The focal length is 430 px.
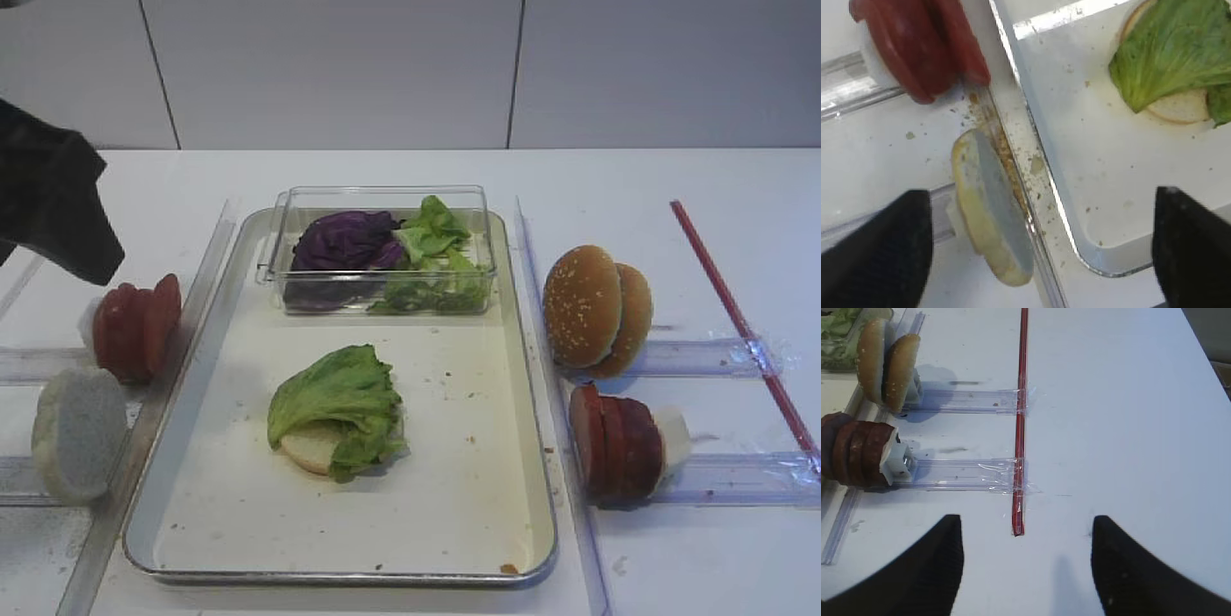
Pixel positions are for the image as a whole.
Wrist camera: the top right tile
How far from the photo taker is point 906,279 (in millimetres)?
105

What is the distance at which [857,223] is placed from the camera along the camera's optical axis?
0.975 feet

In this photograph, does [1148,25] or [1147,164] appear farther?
[1147,164]

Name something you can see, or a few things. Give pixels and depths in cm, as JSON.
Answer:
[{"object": "tray", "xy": [1127, 219], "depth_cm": 30.6}, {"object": "tomato slices", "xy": [917, 29], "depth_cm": 23.3}]

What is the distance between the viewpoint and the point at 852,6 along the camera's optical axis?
245mm

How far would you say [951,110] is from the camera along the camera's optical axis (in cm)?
29.4

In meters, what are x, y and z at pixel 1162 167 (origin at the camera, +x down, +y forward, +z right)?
(0.010, 0.304, 0.097)

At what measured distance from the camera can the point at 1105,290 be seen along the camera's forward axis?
0.313 meters

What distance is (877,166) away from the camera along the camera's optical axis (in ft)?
0.965

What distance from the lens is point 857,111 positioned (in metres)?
0.290

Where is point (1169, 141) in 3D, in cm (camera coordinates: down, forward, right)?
(-0.9, 30.2, 10.2)

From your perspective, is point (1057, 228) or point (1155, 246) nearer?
point (1155, 246)

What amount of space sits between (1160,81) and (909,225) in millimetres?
213

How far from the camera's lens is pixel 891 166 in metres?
0.295

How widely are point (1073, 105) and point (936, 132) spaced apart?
0.316 ft

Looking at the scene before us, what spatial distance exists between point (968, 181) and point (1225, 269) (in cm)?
15.0

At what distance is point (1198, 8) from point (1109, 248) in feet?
0.567
